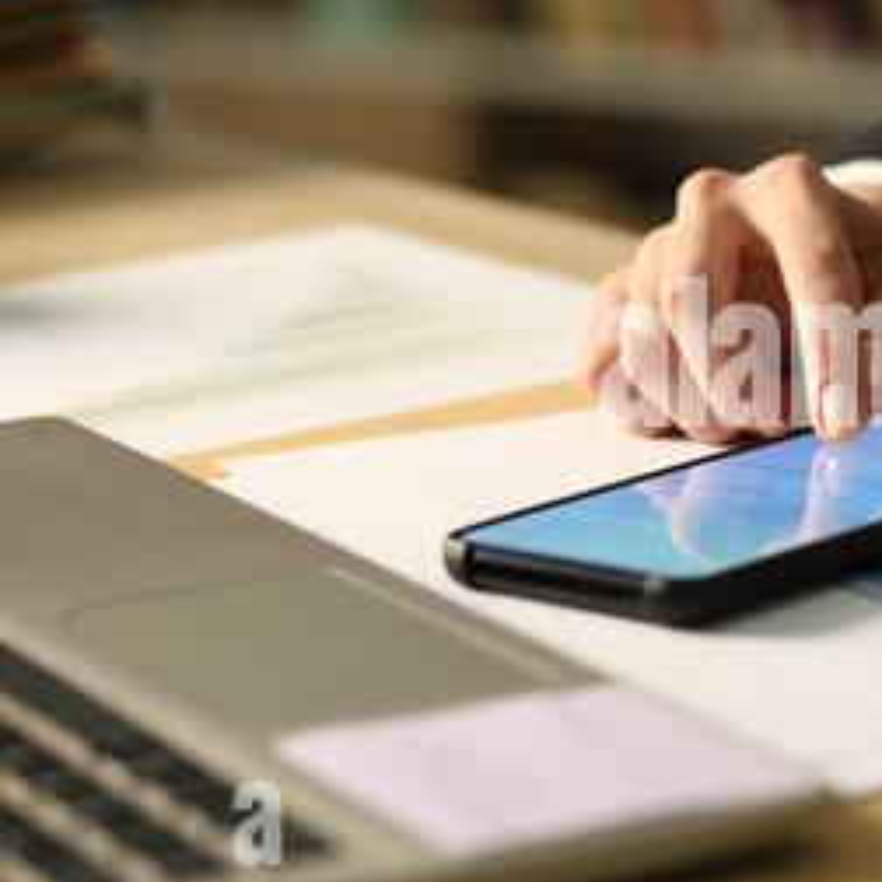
Which object, the pink sticky note or the black smartphone at (768, 519), has more distance to the camera? Answer in a sentence.
=> Comparing how far the pink sticky note and the black smartphone at (768, 519) are from the camera, the farther is the black smartphone.
I want to know how far the white paper at (726, 673) is from the camera. I need it in millimeters. Answer in a sentence.
=> From where the picture was taken, the white paper at (726, 673) is about 890 millimetres away.
How much distance lies between the white paper at (726, 673) and the pink sticky note at (537, 771), point to point? I need it in millimeters. Answer in a sentence.
=> The pink sticky note at (537, 771) lies at a distance from the white paper at (726, 673) of about 85 millimetres.
